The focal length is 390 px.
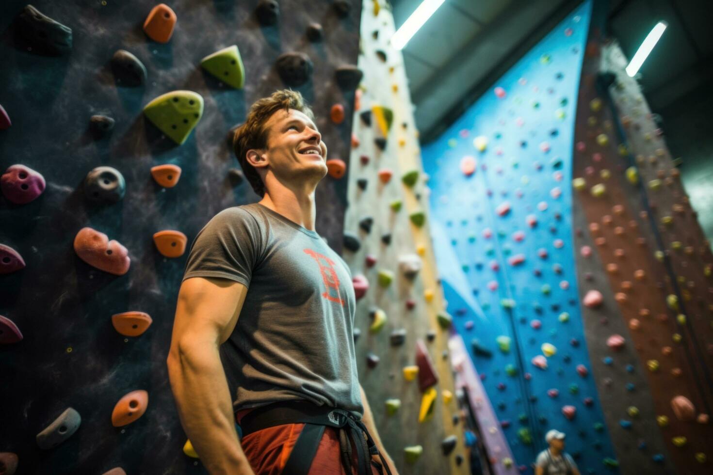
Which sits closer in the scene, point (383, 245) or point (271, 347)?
point (271, 347)

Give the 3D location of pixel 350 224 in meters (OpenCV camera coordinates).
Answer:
(-0.03, -0.07, 2.01)

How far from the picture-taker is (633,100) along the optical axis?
368cm

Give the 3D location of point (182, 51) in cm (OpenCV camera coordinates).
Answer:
(-67, -72, 150)

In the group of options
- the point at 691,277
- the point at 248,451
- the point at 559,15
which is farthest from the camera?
the point at 559,15

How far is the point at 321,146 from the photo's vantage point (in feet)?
3.92

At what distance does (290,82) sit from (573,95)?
3238 mm

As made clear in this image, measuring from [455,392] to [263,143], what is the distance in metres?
1.83

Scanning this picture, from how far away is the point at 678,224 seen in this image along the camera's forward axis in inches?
126

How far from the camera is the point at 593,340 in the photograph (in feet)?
10.9

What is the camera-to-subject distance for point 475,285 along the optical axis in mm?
4602

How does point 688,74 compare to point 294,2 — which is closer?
point 294,2

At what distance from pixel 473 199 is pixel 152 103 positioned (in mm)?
4049

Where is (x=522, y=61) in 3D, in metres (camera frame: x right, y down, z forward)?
(2.00, -2.13, 4.72)

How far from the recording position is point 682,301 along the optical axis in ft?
9.82

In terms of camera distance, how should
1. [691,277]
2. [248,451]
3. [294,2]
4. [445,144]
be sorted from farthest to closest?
[445,144]
[691,277]
[294,2]
[248,451]

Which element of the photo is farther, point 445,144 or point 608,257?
point 445,144

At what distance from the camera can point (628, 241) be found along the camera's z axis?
3.29 m

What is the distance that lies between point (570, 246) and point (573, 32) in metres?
2.31

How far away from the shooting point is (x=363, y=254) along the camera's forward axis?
204 centimetres

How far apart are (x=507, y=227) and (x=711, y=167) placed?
1.75 m

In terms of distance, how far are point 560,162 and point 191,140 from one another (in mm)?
3564

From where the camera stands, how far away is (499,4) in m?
4.48
